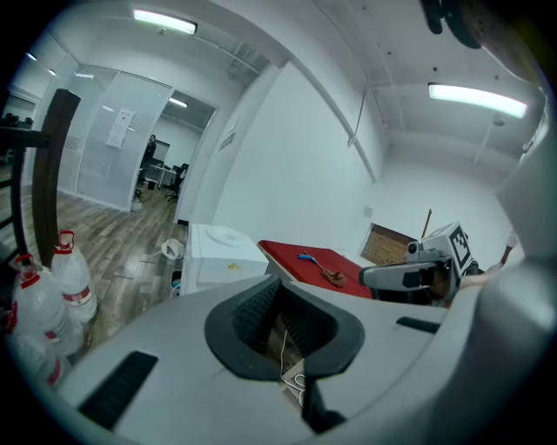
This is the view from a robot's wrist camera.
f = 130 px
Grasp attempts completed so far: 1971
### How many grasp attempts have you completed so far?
1971 grasp attempts

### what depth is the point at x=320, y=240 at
It's 1.53 metres away.

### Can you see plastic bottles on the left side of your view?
Yes, there are several clear plastic bottles with red caps on the left.

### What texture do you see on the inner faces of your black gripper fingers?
Fine ridges

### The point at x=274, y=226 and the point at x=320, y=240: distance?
I'd say 0.74 metres.

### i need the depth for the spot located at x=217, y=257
About 0.38 metres from the camera.

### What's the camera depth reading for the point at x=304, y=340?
About 0.07 metres from the camera.

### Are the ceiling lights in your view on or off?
On

